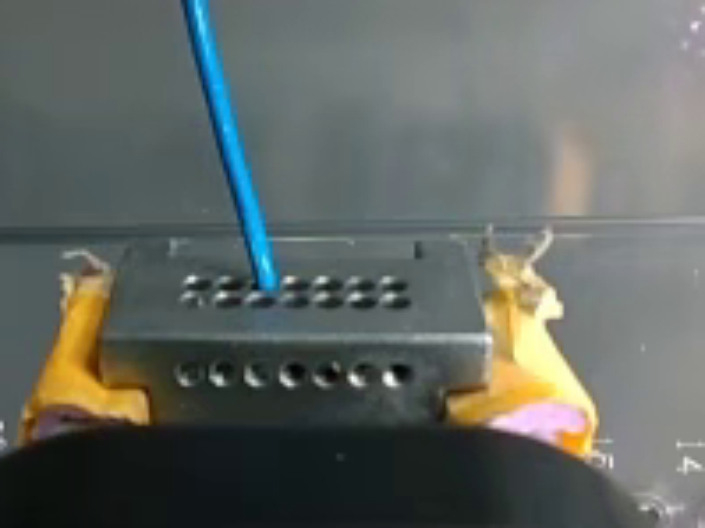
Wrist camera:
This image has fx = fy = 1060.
Question: The connector near <292, 331> to point <614, 267>, how far?
1: 634 millimeters 2: 145 millimeters 3: 303 millimeters
Answer: 2

Question: Which one is more in the foreground, the connector near <292, 331> or point <157, 441>?
1: the connector near <292, 331> 2: point <157, 441>
Answer: 2

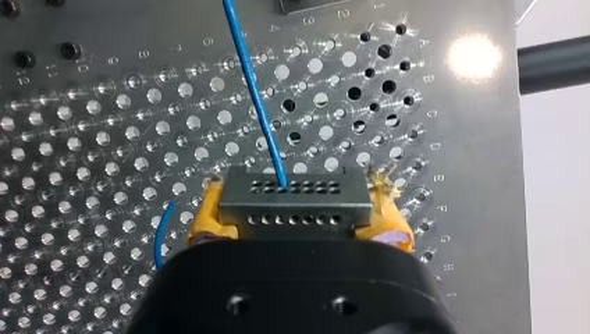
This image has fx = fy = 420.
Question: The grey connector near <295, 189> to the perforated table near <105, 139>, how far?
1: 89 millimeters 2: 190 millimeters
Answer: 2

Question: Which one is more in the foreground, point <397, 221> or the perforated table near <105, 139>?
1: the perforated table near <105, 139> 2: point <397, 221>
Answer: 2

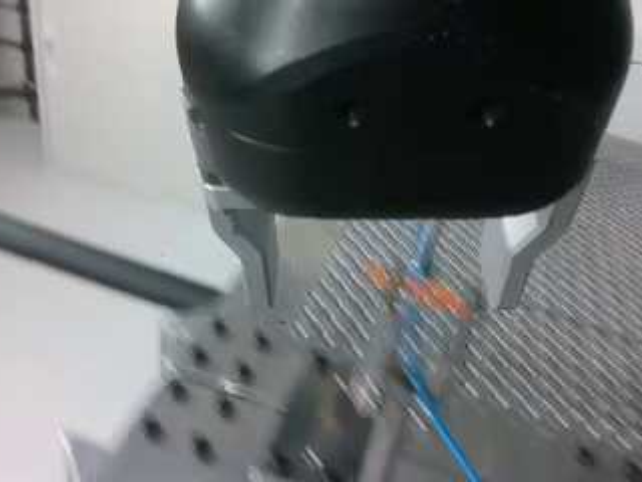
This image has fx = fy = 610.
Question: Point <187, 436> to the blurred orange clip near <426, 296>, how far?
1: 228 millimeters 2: 491 millimeters 3: 1057 millimeters
Answer: 1

Question: Which one is more in the foreground, point <169, 310> or point <121, 416>?
1: point <121, 416> 2: point <169, 310>
Answer: 2

